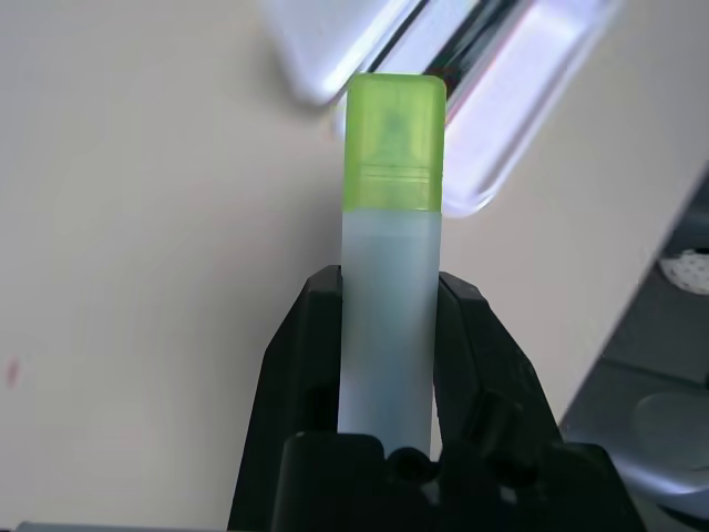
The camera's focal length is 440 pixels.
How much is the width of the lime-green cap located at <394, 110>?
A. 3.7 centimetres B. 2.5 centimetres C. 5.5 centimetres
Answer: B.
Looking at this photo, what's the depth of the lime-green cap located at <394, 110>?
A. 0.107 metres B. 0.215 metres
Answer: A.
